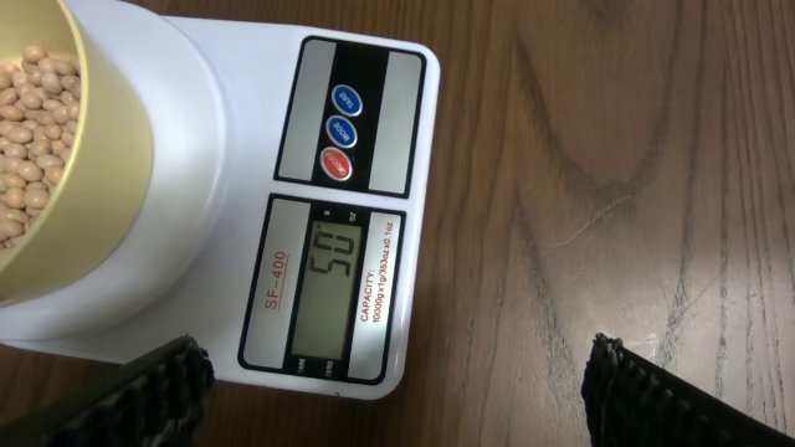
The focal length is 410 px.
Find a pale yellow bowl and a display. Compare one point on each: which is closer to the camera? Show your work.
Pale yellow bowl: at (83, 222), depth ~ 11.5 cm
Display: at (332, 255), depth ~ 16.0 cm
Compare the depths: 11.5 < 16.0
Closer: pale yellow bowl
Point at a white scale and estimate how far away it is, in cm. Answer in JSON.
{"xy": [261, 265], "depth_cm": 15.8}
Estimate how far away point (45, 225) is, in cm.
10.1
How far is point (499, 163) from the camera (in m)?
0.183
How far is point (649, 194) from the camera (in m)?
0.175
